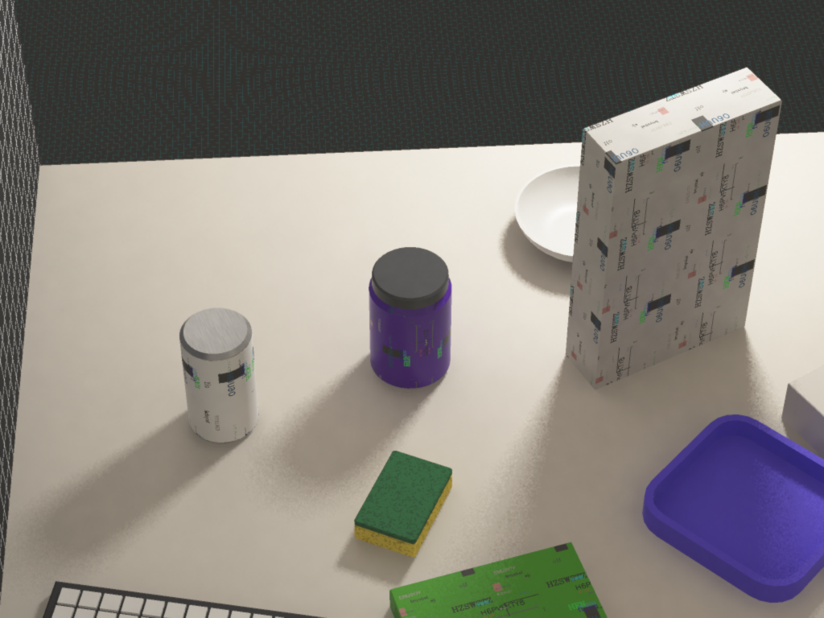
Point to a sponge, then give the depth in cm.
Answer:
(403, 504), 187.7 cm

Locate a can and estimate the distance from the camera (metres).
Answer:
(219,374), 1.889 metres

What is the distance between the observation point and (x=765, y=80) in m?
3.648

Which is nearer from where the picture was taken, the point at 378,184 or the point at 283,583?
the point at 283,583

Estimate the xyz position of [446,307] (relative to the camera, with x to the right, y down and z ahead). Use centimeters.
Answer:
(3.2, -0.1, 195.0)

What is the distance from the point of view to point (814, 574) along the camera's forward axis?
184.9cm

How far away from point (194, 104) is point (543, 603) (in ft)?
6.438

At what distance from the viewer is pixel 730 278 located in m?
2.000

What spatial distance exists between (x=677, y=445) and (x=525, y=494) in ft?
0.514

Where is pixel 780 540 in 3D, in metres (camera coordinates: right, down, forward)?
(0.331, 0.208, 1.878)

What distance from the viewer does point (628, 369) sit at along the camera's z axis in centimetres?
201.4

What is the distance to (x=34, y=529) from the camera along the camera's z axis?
1.890 meters

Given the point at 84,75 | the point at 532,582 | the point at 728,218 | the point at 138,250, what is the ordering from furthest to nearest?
the point at 84,75, the point at 138,250, the point at 728,218, the point at 532,582

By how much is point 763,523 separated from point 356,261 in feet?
1.665

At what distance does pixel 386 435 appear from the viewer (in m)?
1.968

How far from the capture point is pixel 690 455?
192.7cm

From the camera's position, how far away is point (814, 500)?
6.264 ft

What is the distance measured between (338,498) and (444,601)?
0.545ft

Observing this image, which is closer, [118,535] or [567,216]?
[118,535]
